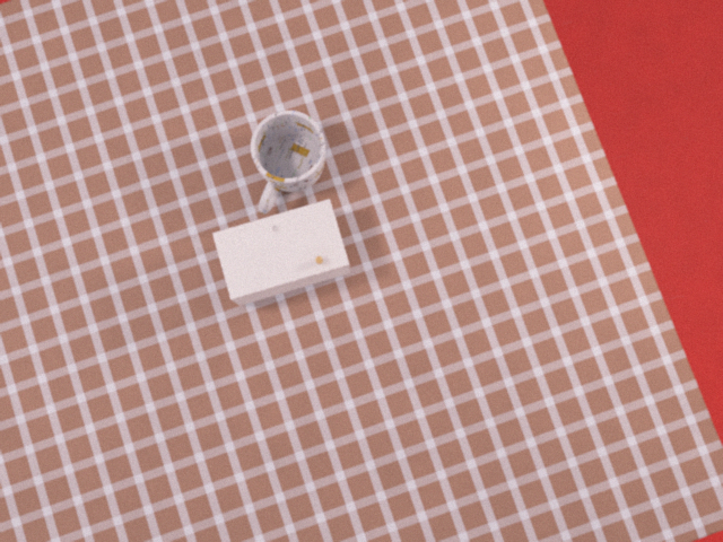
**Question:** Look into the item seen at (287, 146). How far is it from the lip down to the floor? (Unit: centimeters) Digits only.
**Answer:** 6.4

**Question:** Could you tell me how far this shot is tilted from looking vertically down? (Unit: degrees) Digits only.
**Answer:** 8

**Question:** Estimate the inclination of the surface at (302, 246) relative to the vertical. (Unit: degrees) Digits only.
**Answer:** 90

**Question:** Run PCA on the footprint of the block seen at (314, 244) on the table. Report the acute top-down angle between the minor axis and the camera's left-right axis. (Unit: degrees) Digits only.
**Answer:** 76

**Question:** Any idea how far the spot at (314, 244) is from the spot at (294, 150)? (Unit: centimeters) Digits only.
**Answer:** 14.6

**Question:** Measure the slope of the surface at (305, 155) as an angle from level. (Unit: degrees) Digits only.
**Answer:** 0

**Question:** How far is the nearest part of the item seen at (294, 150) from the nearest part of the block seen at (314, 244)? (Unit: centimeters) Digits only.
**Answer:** 1.2

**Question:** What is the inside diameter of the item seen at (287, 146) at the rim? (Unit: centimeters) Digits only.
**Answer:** 7.7

